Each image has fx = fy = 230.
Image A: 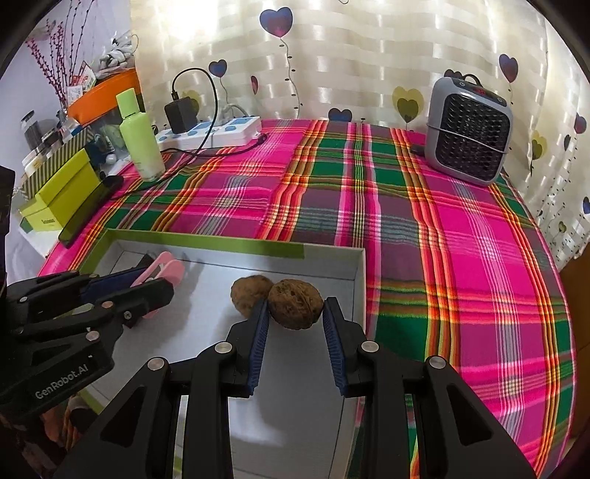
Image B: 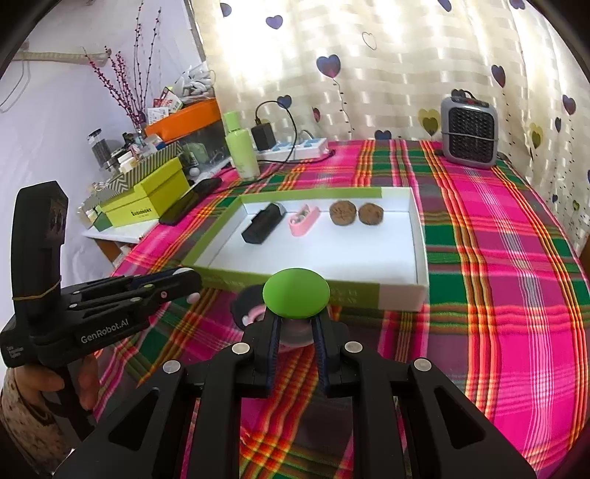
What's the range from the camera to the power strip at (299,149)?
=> 0.473 metres
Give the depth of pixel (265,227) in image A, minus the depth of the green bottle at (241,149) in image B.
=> -0.217 metres
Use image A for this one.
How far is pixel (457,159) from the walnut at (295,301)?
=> 0.264 metres
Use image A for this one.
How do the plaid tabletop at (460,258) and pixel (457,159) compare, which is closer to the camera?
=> the plaid tabletop at (460,258)
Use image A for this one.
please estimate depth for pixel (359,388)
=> 0.065 metres
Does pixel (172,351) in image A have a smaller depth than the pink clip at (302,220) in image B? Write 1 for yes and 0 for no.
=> 1
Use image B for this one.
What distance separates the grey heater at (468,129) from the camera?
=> 0.268 metres
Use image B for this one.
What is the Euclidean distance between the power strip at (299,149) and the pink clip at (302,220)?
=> 0.278 metres
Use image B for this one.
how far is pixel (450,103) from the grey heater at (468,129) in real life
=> 0.057 metres
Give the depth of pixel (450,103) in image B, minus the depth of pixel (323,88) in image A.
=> -0.081 metres
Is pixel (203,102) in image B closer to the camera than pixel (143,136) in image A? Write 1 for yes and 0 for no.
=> 0
